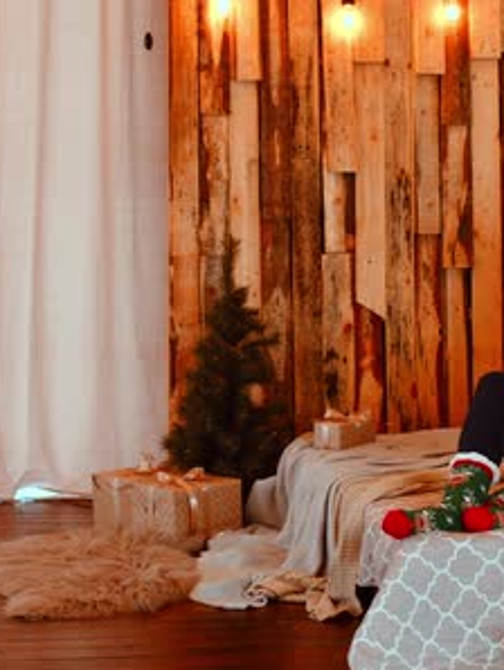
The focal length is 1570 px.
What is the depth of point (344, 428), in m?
4.988
